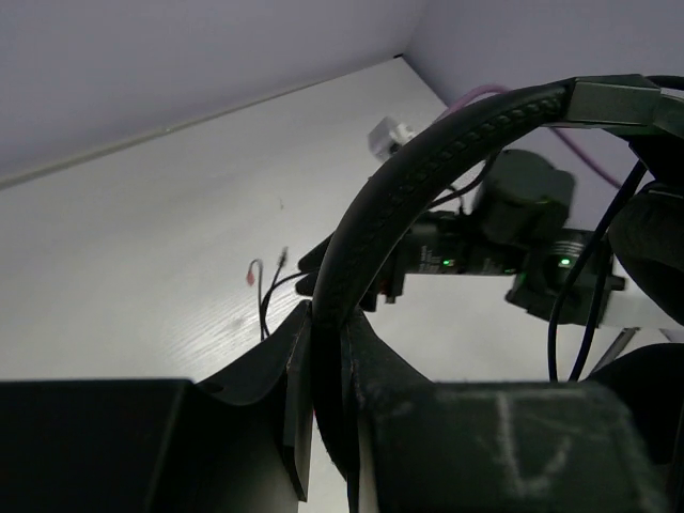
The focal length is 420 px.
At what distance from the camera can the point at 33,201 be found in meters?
0.54

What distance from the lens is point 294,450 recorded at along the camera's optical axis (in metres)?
0.08

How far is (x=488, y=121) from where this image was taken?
0.338 feet

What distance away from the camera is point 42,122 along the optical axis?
1.718ft

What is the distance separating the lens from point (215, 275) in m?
0.57

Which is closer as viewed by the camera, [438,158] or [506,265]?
[438,158]

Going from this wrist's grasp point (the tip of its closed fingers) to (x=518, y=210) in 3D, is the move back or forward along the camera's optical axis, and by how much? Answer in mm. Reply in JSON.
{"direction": "forward", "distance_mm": 162}

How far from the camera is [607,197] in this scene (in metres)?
0.73

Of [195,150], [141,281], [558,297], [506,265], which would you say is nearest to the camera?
[558,297]

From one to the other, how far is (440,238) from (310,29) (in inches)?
19.79

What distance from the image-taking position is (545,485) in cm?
2.9

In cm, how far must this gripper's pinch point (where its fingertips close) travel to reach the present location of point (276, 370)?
6.6

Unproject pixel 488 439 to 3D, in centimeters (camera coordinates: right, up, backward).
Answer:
(1.1, -1.3, -3.1)

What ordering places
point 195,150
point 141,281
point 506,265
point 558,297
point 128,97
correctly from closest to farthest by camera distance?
point 558,297
point 506,265
point 141,281
point 128,97
point 195,150

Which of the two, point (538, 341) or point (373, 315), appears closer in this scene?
point (373, 315)

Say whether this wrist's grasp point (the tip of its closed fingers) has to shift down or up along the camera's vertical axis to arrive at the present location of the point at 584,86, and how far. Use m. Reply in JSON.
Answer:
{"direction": "up", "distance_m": 0.060}

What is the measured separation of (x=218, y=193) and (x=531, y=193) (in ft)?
1.50

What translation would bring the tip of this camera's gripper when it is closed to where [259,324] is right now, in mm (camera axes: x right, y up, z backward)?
(-108, -66, -406)

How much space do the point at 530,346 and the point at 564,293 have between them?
0.38 m

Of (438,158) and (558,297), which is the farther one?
(558,297)

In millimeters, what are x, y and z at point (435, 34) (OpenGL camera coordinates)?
(184, 463, -843)

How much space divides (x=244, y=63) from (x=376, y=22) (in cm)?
28.3

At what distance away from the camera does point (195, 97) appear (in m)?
0.65

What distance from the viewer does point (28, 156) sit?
550 mm

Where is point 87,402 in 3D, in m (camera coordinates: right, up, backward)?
(-0.021, -0.011, -0.034)

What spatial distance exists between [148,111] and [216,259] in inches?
9.83

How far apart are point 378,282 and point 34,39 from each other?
44.6 centimetres
